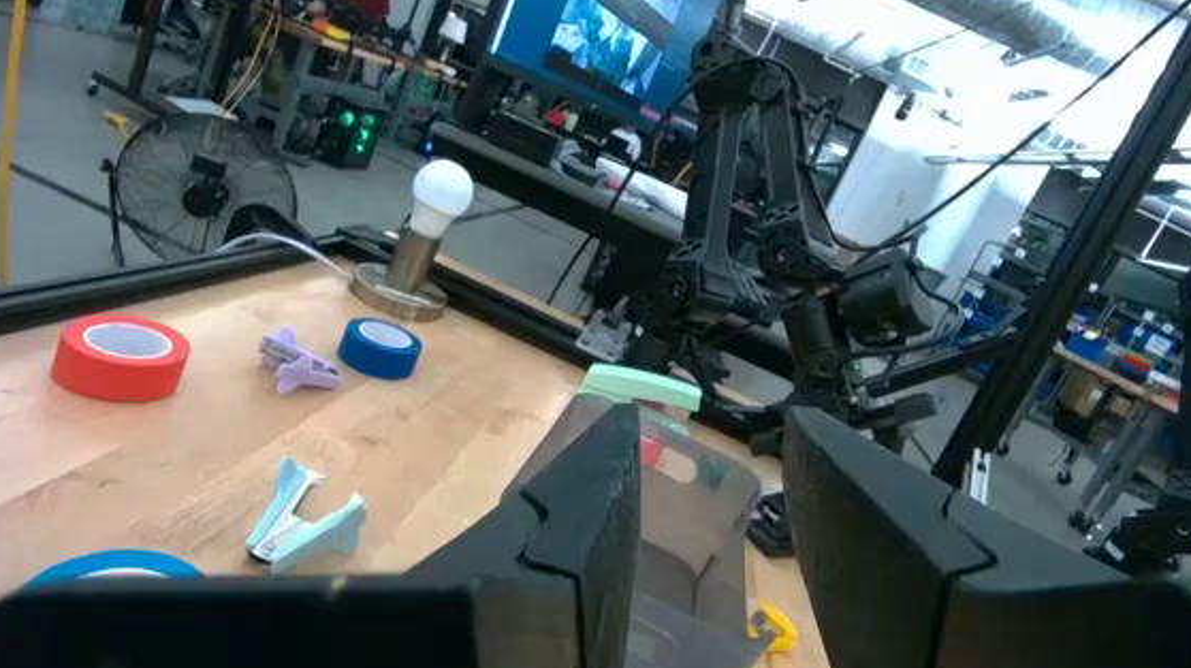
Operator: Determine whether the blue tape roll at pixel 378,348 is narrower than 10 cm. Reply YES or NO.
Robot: YES.
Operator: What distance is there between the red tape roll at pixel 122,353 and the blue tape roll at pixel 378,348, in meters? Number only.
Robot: 0.18
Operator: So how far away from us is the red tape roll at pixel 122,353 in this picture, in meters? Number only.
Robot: 0.39
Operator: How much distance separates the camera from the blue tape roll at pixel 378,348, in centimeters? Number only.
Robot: 54
